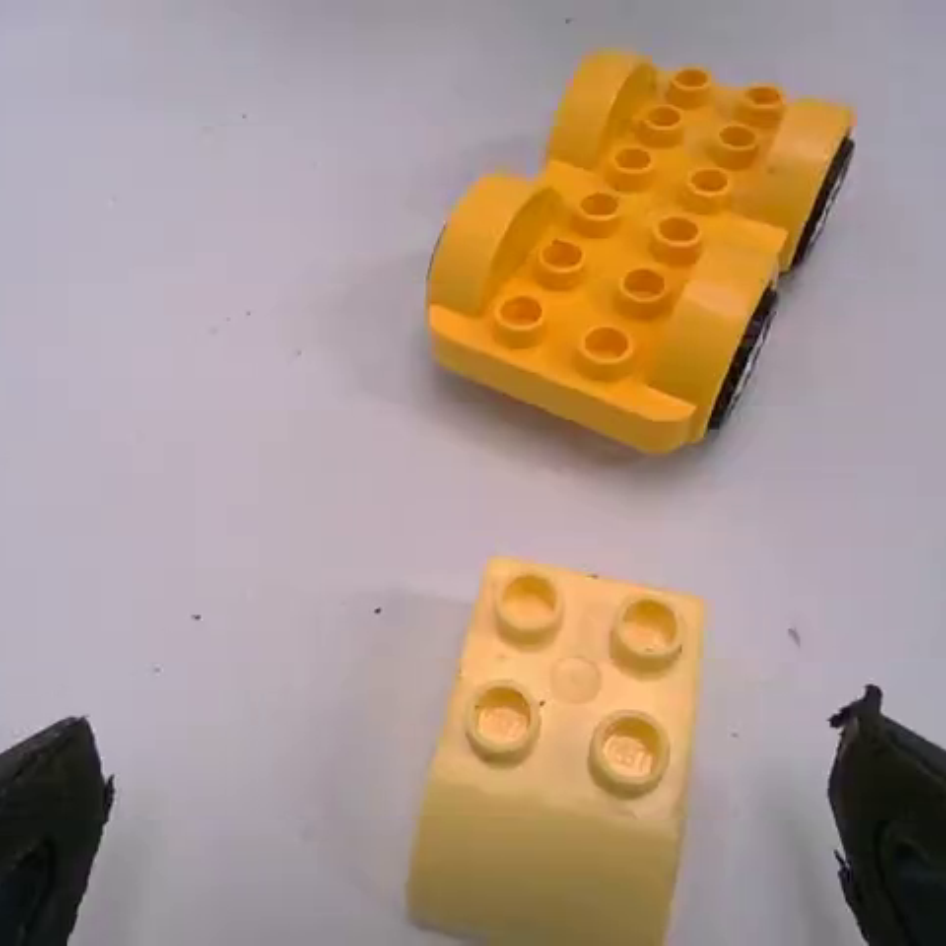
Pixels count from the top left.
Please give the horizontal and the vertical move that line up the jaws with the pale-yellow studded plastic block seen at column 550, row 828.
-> 1 centimetre to the right, 1 centimetre down.
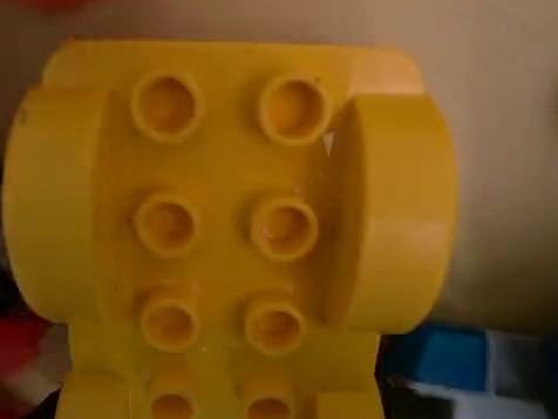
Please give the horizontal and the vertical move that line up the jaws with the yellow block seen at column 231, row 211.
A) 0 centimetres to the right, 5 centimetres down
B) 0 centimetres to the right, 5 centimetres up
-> B) 0 centimetres to the right, 5 centimetres up
